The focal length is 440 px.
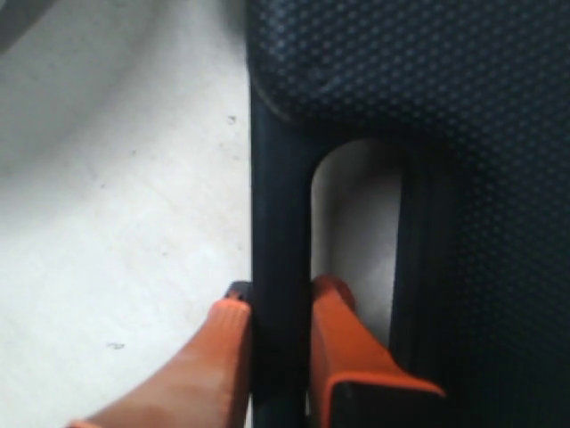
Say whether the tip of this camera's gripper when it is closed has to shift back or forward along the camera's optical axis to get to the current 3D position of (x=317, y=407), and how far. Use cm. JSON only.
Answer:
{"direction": "back", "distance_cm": 2.4}

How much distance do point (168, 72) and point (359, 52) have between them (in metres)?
0.065

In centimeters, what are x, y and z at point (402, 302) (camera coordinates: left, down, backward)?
(-3.2, 2.9, -11.8)

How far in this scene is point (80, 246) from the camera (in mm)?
140

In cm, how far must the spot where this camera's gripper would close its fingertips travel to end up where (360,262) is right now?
3.0

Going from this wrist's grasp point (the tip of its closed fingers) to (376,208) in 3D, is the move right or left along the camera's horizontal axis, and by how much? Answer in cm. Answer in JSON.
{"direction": "right", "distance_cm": 2.8}

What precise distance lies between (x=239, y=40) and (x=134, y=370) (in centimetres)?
11.3

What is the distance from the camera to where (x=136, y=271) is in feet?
0.462

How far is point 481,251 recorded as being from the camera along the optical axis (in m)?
0.090

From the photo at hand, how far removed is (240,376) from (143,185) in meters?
0.072

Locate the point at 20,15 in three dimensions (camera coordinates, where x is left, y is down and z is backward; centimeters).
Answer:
(7.4, -5.1, -12.4)

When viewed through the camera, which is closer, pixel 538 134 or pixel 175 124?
pixel 538 134

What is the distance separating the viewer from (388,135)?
0.086 m

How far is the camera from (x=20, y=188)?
0.451 feet

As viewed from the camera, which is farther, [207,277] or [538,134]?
[207,277]

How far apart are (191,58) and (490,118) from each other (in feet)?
0.261

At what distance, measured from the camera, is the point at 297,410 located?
0.104 meters

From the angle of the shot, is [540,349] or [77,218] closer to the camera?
[540,349]

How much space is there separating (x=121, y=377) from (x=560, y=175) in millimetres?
144

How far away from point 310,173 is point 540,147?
0.144ft

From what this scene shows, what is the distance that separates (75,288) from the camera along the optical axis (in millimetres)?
144

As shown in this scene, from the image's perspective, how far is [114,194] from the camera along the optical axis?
135mm

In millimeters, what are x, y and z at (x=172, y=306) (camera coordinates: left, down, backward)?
(36, 36, -143)

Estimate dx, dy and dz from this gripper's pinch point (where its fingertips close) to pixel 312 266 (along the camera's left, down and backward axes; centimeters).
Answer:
(-0.9, -1.0, -1.4)

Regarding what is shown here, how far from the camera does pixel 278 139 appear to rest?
0.289 feet
